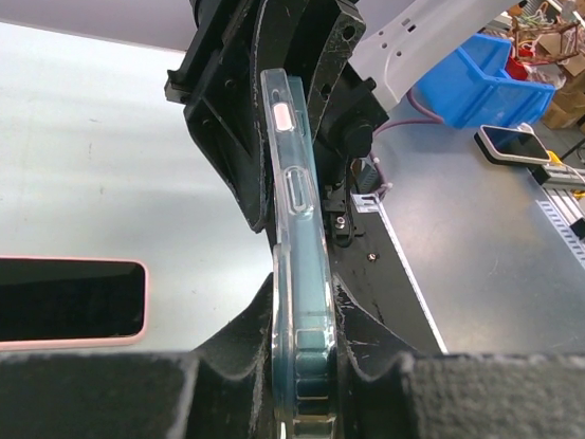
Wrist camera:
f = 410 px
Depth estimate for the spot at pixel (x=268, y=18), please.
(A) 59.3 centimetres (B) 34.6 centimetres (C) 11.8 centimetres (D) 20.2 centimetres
(D)

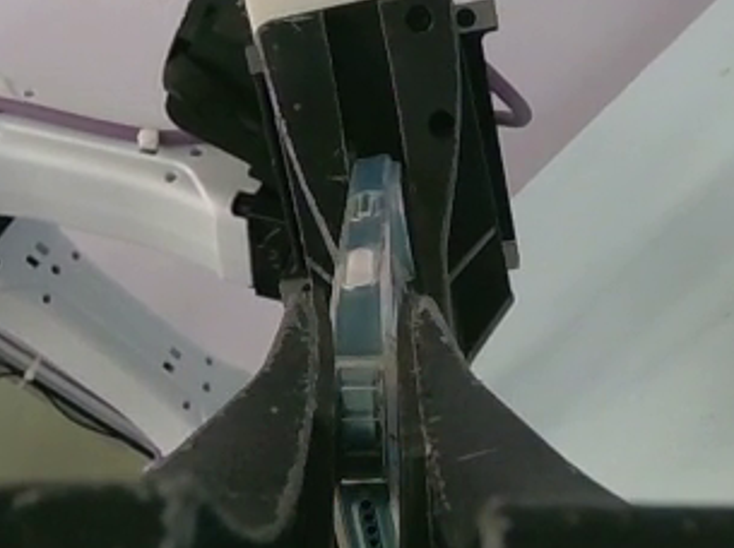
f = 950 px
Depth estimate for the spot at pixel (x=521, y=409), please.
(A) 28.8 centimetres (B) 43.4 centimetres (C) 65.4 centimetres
(C)

